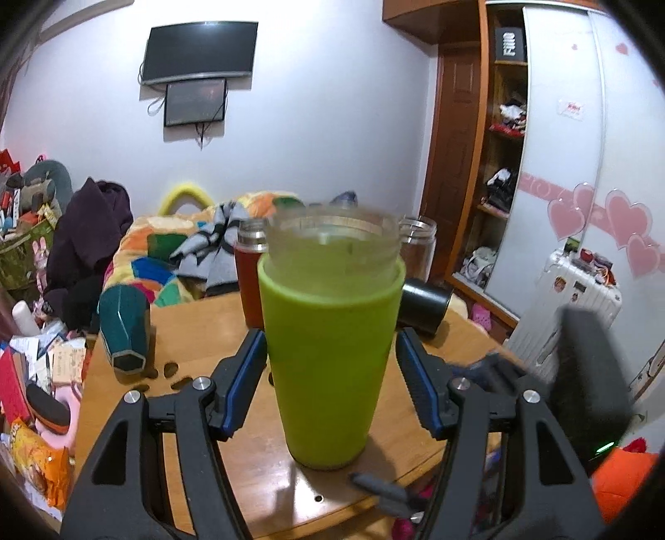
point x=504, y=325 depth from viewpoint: 1279 millimetres
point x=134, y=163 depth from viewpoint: 1203 millimetres
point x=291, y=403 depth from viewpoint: 112 millimetres
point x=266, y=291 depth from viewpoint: 90 millimetres
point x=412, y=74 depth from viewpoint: 1854 millimetres
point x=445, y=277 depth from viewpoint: 1655 millimetres
